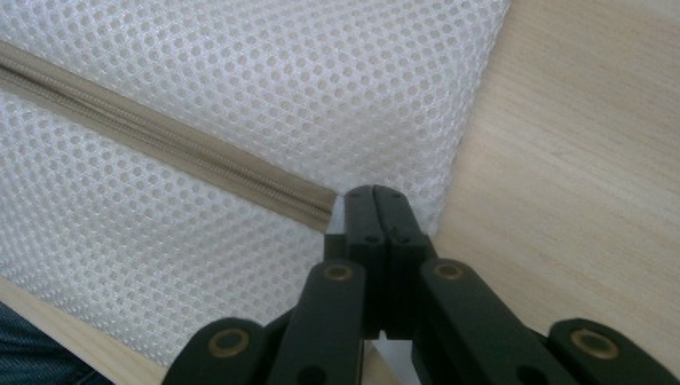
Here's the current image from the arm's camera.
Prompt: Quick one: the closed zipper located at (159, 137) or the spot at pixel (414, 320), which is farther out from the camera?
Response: the closed zipper located at (159, 137)

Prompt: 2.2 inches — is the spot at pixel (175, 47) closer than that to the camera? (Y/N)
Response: N

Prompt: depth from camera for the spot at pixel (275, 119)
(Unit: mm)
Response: about 130 millimeters

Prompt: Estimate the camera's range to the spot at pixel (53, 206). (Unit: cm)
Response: about 13.9 centimeters

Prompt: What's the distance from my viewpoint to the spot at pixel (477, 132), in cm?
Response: about 12.9 centimeters

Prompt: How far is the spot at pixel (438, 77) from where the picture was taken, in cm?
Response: about 12.4 centimeters

